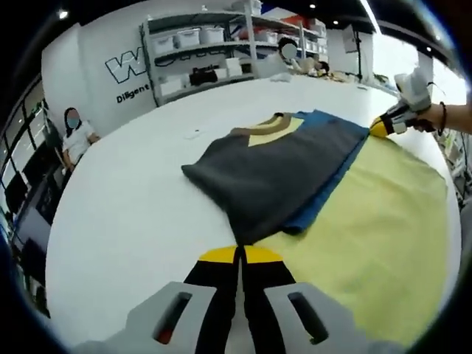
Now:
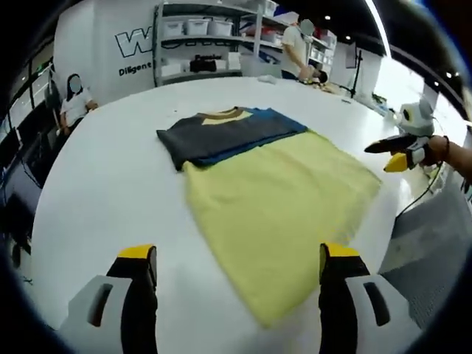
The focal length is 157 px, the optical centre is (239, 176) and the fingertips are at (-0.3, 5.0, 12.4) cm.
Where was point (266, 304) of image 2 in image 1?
out of view
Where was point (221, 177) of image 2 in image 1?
[334, 242]
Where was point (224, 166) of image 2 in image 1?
[327, 218]
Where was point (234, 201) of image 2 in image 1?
[365, 282]
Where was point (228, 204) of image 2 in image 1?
[363, 292]
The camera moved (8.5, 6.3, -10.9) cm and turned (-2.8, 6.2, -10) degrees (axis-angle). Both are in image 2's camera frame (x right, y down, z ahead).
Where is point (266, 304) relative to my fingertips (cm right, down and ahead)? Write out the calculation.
In image 1: out of view, so can't triangulate
Estimated depth ≈ 10.7 cm
Right of the camera ≈ 2.4 cm
Down from the camera ≈ 11.7 cm
From the fingertips = (right, down, depth) - fingertips = (2.4, 11.7, 10.7) - (-0.3, 5.0, 12.4) = (2.7, 6.7, -1.7) cm
Between the fingers? no
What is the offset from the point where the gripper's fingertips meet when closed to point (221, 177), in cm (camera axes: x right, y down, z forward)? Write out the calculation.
In image 1: (334, 242)
Lens distortion: too large to triangulate
Estimated depth ≈ 22.3 cm
Right of the camera = (x - centre x) × depth / focal length = (221 - 239) × 22.3 / 157 = -2.6 cm
Down from the camera = (y - centre y) × depth / focal length = (177 - 176) × 22.3 / 157 = 0.1 cm
From the fingertips = (right, down, depth) - fingertips = (-2.6, 0.1, 22.3) - (-0.3, 5.0, 12.4) = (-2.3, -4.9, 9.9) cm
Between the fingers? no
